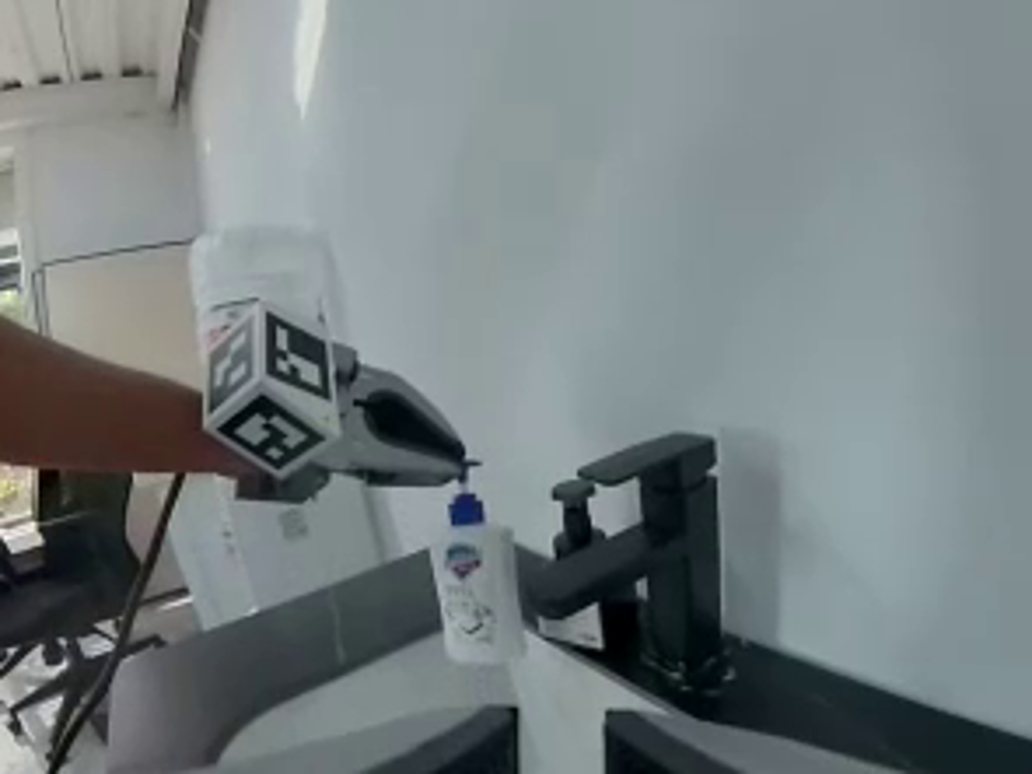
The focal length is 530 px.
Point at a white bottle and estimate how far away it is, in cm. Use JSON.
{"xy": [474, 562], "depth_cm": 40.1}
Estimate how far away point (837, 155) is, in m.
0.281
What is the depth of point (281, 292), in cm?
93.7
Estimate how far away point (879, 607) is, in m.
0.324
